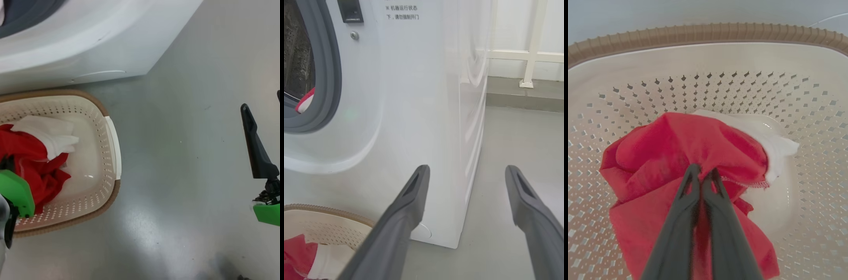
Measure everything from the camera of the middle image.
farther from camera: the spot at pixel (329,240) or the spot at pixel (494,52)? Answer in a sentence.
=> From the camera's viewpoint, the farther of the spot at pixel (329,240) and the spot at pixel (494,52) is the spot at pixel (494,52).
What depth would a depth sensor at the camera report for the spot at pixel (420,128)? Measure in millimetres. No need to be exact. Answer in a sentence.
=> Judging by eye, the spot at pixel (420,128) is 241 millimeters from the camera.
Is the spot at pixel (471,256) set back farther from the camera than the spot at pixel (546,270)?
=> yes
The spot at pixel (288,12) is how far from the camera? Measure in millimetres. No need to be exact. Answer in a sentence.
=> The z-distance from the camera to the spot at pixel (288,12) is 620 millimeters.
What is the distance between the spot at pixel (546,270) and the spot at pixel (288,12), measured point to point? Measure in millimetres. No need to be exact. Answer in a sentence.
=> The estimated distance from the spot at pixel (288,12) to the spot at pixel (546,270) is 812 millimeters.
